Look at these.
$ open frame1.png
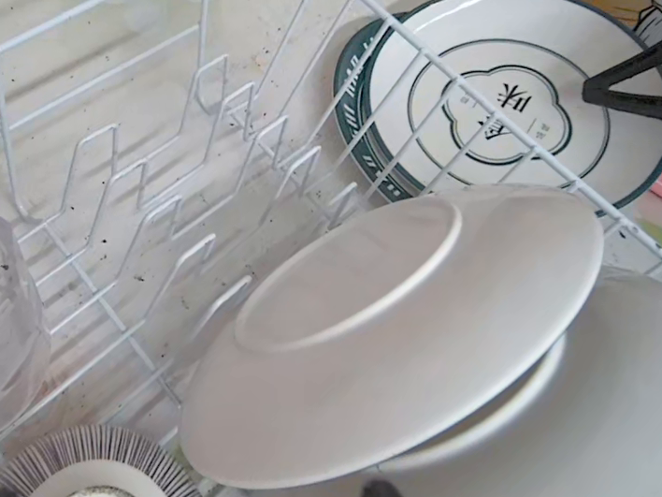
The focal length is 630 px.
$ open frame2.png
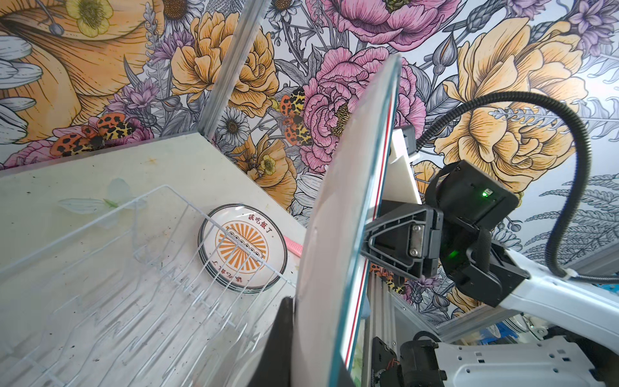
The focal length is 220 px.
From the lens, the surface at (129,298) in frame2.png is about 0.325 m away.
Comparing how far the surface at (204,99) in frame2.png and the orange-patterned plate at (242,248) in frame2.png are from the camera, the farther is the surface at (204,99) in frame2.png.
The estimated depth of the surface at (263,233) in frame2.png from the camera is 0.531 m.
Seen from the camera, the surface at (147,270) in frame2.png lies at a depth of 0.362 m.
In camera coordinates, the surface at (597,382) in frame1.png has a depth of 0.243 m.
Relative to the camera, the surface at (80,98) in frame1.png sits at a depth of 0.399 m.
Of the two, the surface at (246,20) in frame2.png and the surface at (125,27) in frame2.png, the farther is the surface at (246,20) in frame2.png.
